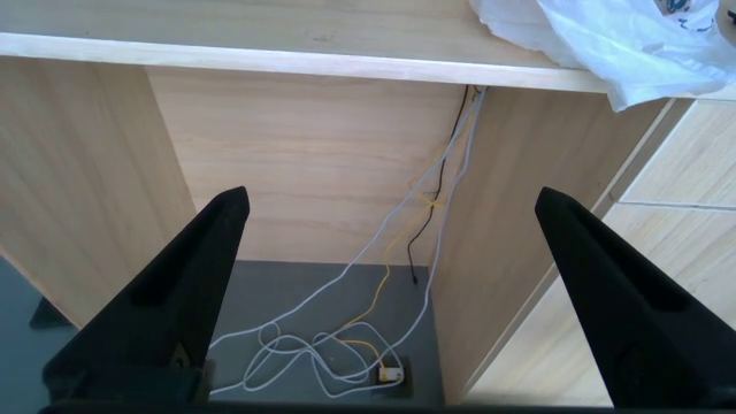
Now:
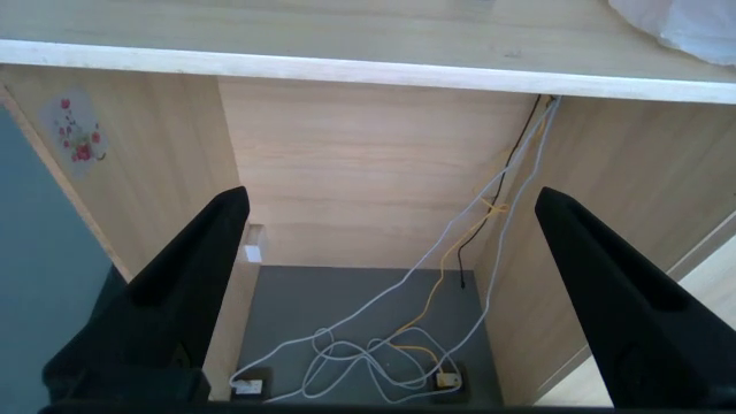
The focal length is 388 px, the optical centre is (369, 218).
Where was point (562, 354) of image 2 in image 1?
[484, 348]
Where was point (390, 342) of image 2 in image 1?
[336, 336]
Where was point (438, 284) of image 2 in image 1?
[385, 279]
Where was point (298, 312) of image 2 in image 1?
[247, 305]
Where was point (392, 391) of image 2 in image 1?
[333, 385]
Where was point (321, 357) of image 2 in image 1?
[265, 350]
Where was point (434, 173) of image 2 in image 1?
[374, 167]
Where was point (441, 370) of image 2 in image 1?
[382, 365]
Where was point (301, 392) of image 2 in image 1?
[242, 385]
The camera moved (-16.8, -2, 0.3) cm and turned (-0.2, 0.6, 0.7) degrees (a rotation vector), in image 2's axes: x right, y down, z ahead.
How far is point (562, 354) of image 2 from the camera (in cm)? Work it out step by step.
Same point in image 1: (484, 348)
Lens distortion: small
Without the rotation = (484, 348) rotated by (0.2, -0.6, -0.7) degrees = (481, 345)
Parallax in x = 481 - 562 = -81 px
Pixels from centre = 481 - 369 = 112 px
Depth = (focal length * move right - pixels from centre * move ahead) / parallax = (388 * (-16.8) - 112 * 0.3) / (-81) = (-6518.4 - 33.6) / (-81) = -6552 / (-81) = 80.9 cm
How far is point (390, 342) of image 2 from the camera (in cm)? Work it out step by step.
Same point in image 1: (336, 336)
Lens distortion: small
Without the rotation = (336, 336) rotated by (0.2, -0.6, -0.7) degrees = (333, 335)
Parallax in x = 333 - 390 = -57 px
Pixels from centre = 333 - 369 = -36 px
Depth = (focal length * move right - pixels from centre * move ahead) / parallax = (388 * (-16.8) - (-36) * 0.3) / (-57) = (-6518.4 - (-10.8)) / (-57) = -6507.6 / (-57) = 114.2 cm
